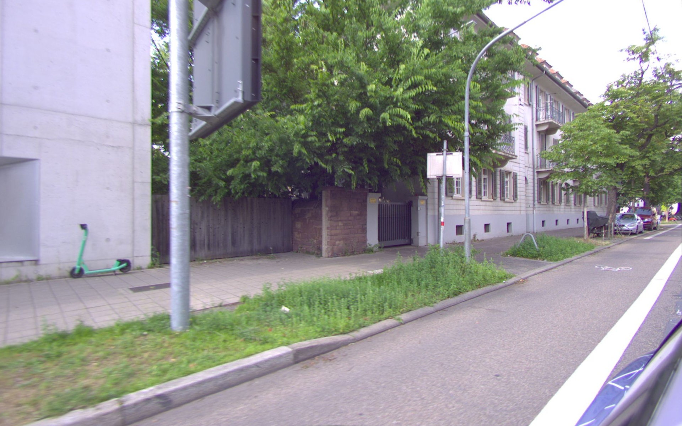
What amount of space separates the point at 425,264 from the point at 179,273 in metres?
5.66

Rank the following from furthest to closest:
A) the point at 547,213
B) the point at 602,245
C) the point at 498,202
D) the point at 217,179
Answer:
the point at 547,213 → the point at 498,202 → the point at 602,245 → the point at 217,179

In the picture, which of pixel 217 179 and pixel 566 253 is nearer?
pixel 217 179

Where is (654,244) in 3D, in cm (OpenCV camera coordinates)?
(1455, 156, 1615)

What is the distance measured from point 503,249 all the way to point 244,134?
10816 millimetres

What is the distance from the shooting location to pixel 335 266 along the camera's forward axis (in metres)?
9.44

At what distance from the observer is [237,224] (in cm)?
1142

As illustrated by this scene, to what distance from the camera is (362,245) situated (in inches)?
476

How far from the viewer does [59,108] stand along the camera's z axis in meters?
7.88

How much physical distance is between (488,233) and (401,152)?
34.5 ft

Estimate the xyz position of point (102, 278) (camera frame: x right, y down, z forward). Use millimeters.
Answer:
(-5166, 1482, 7779)

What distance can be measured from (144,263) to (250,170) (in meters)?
3.57

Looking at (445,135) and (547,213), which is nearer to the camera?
(445,135)

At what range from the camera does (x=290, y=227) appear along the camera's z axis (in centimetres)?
1286

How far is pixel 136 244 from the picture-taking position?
8.79 meters

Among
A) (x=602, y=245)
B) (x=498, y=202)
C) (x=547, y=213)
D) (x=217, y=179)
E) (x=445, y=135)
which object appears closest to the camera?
(x=217, y=179)

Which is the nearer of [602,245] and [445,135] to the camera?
[445,135]

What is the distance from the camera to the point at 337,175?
30.2ft

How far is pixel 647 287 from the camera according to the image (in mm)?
7256

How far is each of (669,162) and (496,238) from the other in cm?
2527

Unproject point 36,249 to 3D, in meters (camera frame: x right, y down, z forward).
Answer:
(-6.48, 0.84, 7.62)

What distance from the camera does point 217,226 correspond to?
432 inches

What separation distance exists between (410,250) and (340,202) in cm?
360
